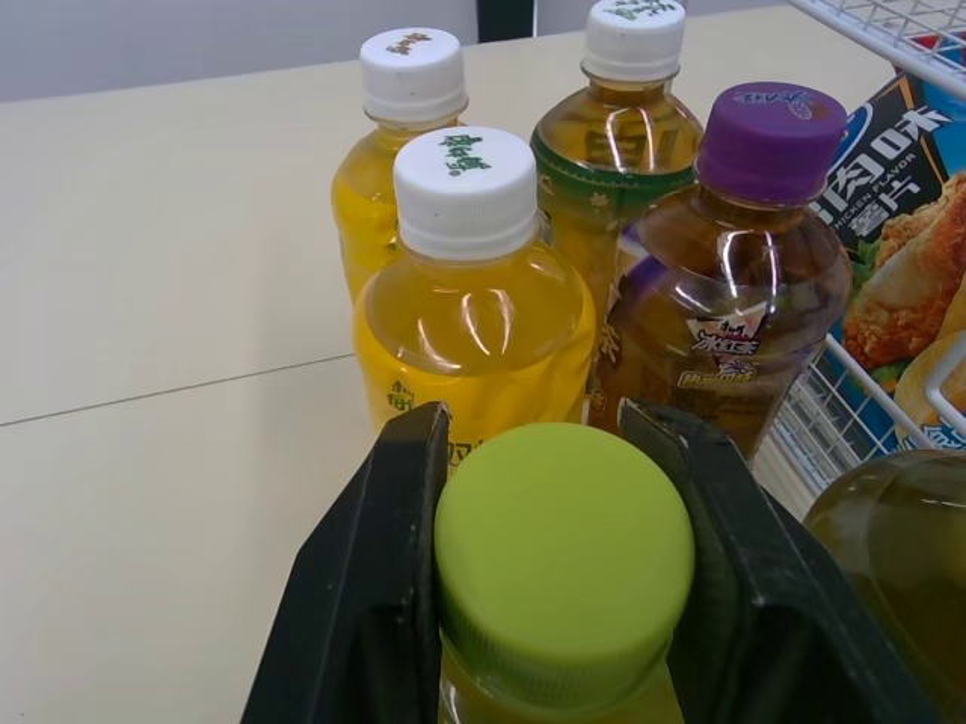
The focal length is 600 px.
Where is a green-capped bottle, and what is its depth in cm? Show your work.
Position in the image: (562, 573)
Edges: (438, 573), (693, 573)
Apparent size = 693 - 438 = 255 px
Physical size ≈ 2.8 cm
Depth = focal length × physical size / apparent size = 600 × 2.8 / 255 = 6.6 cm
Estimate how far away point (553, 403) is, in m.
0.143
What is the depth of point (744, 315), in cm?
14.4
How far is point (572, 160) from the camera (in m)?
0.197
